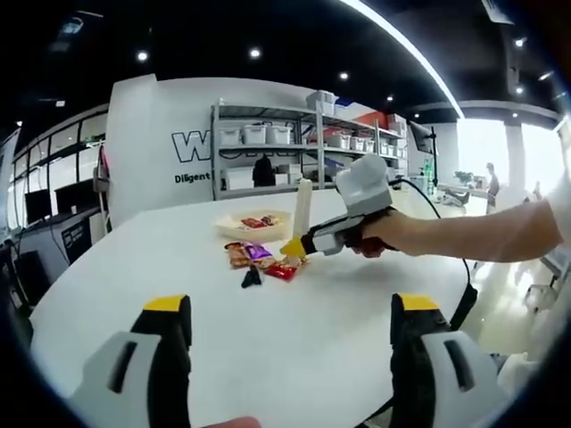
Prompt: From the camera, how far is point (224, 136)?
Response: 2.016 m.

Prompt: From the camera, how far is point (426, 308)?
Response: 0.073 m.

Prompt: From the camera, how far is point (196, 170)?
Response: 2.369 m.

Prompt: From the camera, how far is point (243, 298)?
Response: 0.223 m.

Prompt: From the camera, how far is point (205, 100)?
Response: 2.210 m.

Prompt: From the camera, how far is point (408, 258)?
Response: 0.295 m.

